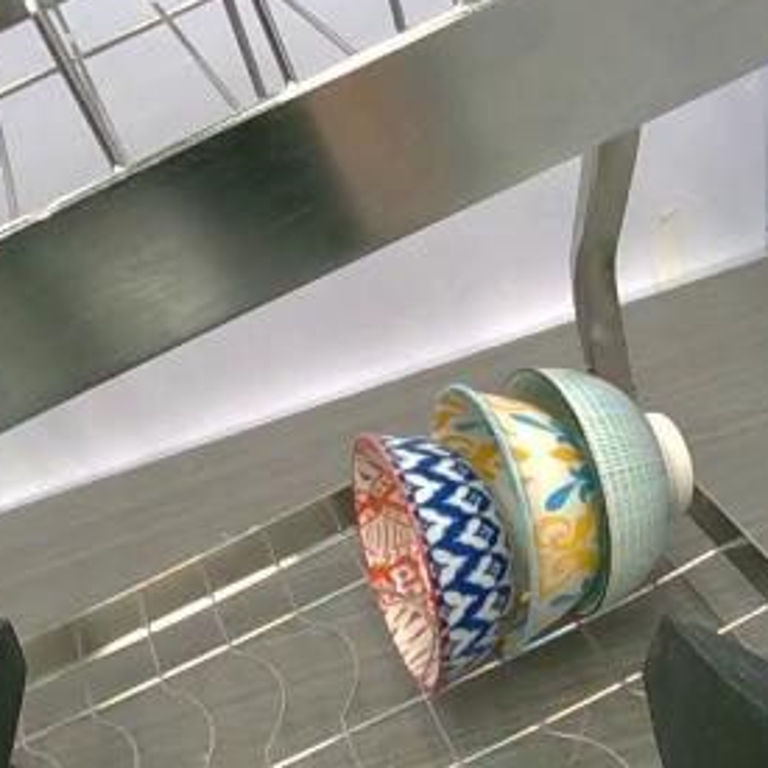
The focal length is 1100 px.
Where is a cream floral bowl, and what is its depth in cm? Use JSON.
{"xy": [523, 453], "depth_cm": 43.5}
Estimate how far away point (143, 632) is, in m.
0.64
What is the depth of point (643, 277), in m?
0.74
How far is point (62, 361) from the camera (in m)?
0.18
